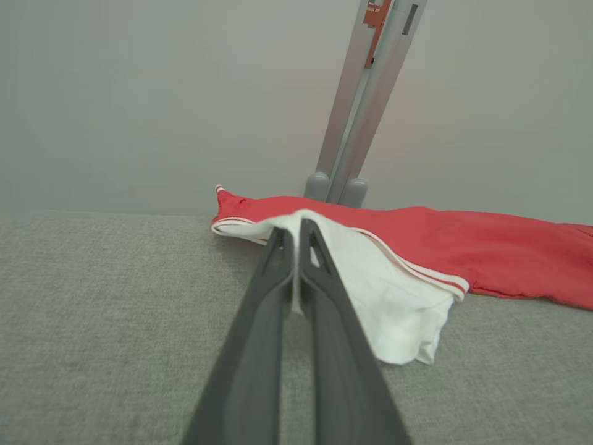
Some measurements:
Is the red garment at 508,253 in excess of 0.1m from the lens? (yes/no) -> Yes.
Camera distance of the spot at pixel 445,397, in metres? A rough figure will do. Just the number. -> 0.14
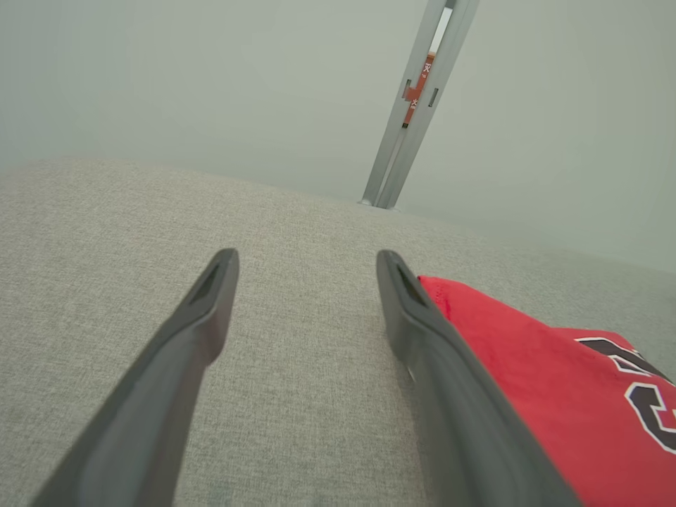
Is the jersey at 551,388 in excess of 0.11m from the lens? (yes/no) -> Yes.
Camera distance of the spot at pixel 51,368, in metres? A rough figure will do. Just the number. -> 0.17
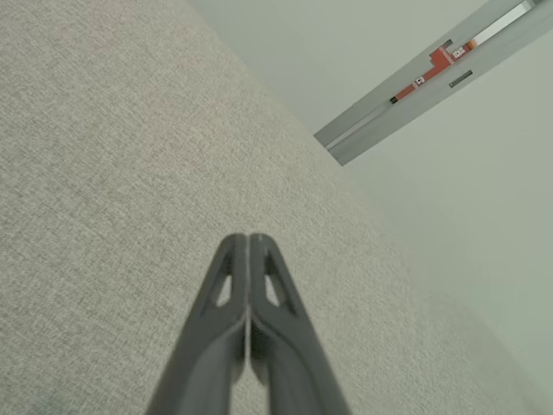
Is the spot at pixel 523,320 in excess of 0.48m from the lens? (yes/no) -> Yes.
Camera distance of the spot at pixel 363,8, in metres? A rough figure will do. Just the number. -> 0.67
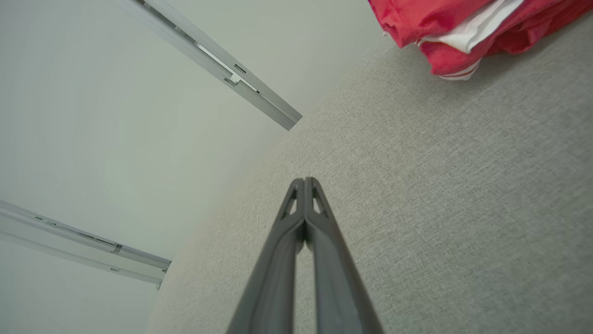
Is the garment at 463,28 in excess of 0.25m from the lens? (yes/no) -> No.
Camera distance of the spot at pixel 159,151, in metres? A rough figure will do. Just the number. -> 0.80
